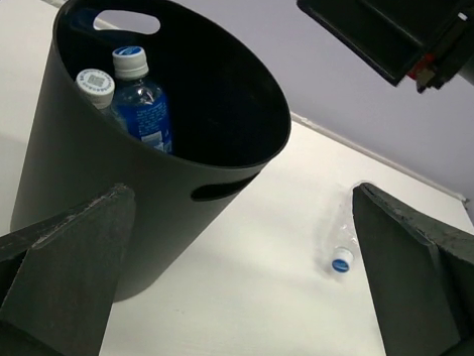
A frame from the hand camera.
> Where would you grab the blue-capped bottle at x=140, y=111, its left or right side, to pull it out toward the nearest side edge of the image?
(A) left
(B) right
(A) left
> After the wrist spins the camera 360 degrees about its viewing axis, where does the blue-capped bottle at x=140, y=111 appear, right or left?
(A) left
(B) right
(A) left
